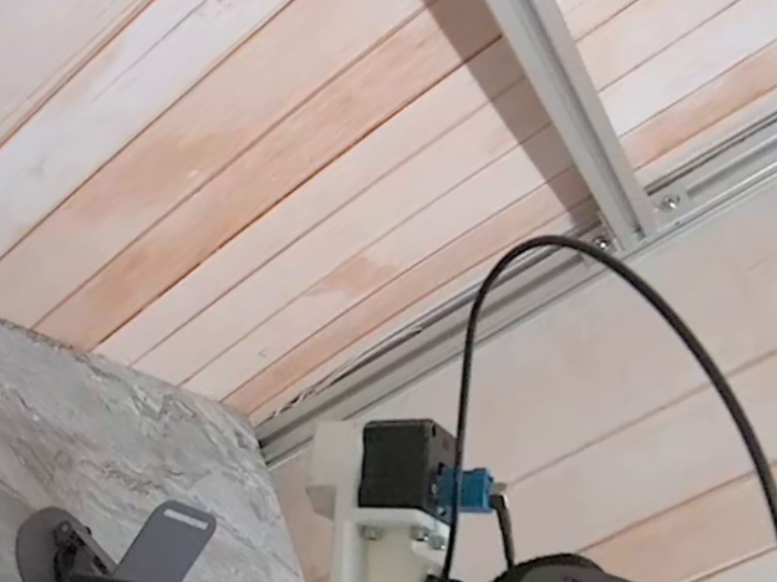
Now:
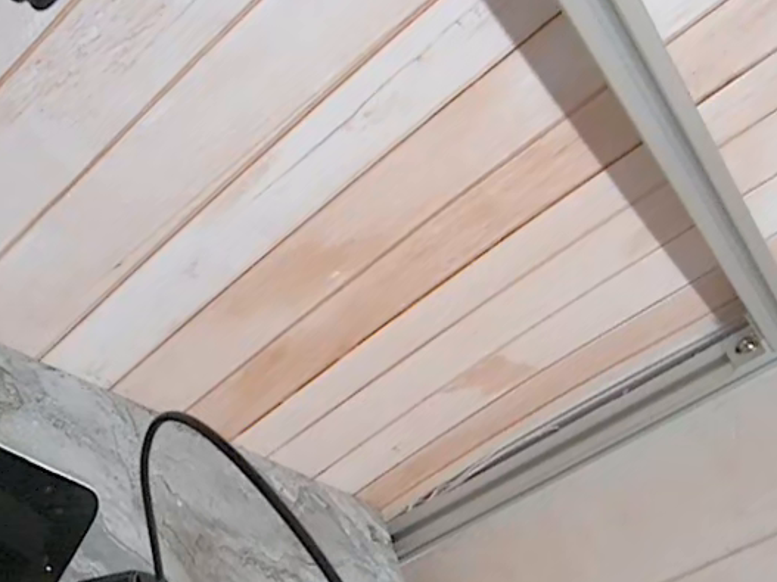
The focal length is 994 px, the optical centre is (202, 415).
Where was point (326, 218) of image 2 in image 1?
[181, 113]
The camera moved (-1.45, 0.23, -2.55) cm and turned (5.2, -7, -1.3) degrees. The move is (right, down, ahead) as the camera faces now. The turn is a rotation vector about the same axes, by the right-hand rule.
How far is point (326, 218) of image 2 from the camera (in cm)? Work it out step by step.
In image 1: (181, 113)
Lens distortion: small, but non-square pixels can throw off triangulation
Depth ≈ 61.3 cm
